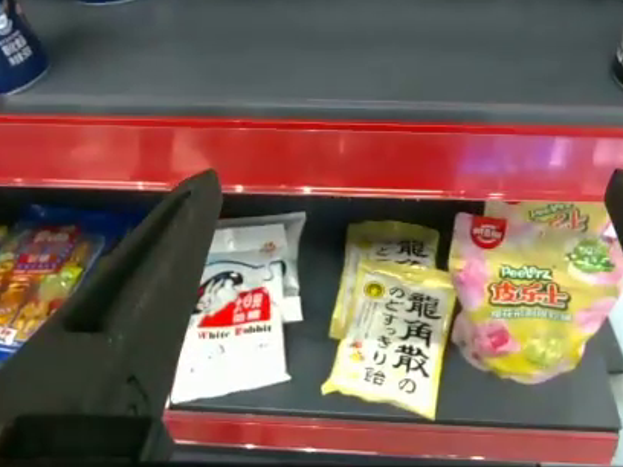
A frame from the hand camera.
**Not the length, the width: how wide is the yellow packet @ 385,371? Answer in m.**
0.119 meters

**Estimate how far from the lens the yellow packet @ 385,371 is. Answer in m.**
0.591 meters

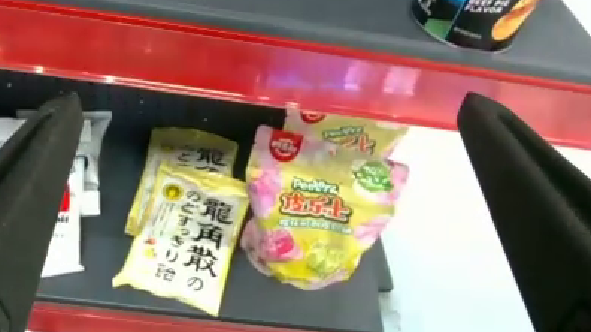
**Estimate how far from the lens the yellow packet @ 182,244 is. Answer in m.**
0.631 meters

